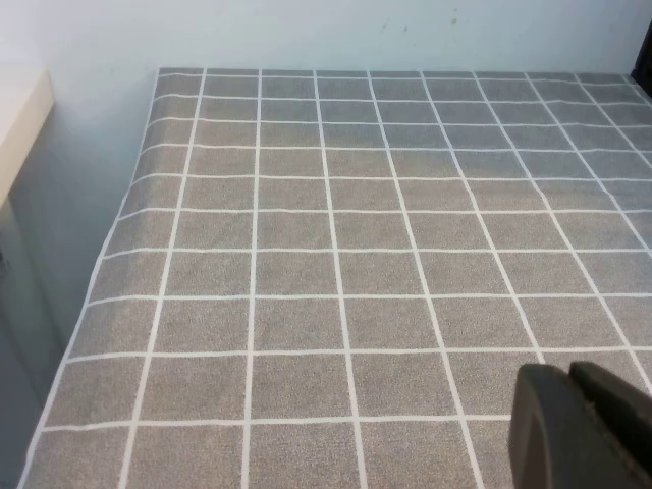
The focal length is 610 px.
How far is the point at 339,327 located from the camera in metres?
0.33

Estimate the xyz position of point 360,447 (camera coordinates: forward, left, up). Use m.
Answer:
(0.276, -0.017, -0.087)

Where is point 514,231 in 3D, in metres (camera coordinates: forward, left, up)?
(0.406, -0.127, 0.014)

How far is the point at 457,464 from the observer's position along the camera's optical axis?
0.27m

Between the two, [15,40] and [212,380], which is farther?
[15,40]

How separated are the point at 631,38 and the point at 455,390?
45.9 cm

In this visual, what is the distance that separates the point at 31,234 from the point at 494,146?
468mm

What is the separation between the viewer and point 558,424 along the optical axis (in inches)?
3.45

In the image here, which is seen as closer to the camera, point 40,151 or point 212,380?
point 212,380

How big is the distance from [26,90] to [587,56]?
0.51 meters

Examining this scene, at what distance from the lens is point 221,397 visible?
0.949 feet

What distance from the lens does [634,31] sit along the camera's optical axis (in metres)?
0.59

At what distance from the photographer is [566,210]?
42.9 centimetres

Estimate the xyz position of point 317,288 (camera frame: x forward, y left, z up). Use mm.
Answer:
(350, 3, -21)

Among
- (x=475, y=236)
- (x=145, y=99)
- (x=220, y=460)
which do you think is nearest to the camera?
(x=220, y=460)

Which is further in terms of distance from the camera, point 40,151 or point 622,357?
point 40,151

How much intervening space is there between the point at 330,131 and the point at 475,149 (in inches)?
4.51

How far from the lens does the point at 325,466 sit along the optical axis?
268mm

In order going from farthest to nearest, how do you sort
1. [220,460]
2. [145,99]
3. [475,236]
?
[145,99]
[475,236]
[220,460]

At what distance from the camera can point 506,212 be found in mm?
422

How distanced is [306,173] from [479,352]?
186 millimetres

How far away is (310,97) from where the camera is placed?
530mm

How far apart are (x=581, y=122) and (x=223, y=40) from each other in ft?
1.04
